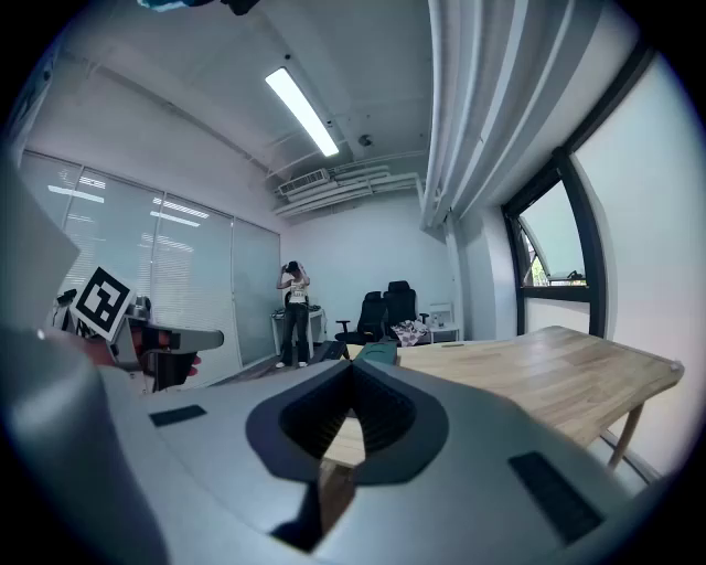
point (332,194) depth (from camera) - 2.738 meters
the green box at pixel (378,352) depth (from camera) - 0.667 meters
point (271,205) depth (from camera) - 3.142 meters
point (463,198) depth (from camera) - 1.659 meters
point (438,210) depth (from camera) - 1.941 meters
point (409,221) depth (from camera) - 2.760 meters
